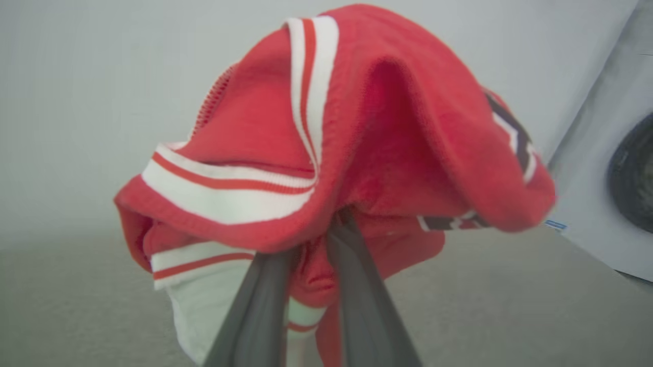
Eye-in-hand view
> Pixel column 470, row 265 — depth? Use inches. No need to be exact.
15 in.
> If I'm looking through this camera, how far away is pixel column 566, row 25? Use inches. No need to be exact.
24 in.
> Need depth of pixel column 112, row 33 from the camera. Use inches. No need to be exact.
15 in.
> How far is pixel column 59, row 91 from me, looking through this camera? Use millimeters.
385 mm.
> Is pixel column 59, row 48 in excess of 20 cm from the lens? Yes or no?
Yes.
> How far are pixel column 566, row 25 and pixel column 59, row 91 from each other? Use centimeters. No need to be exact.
113 cm.
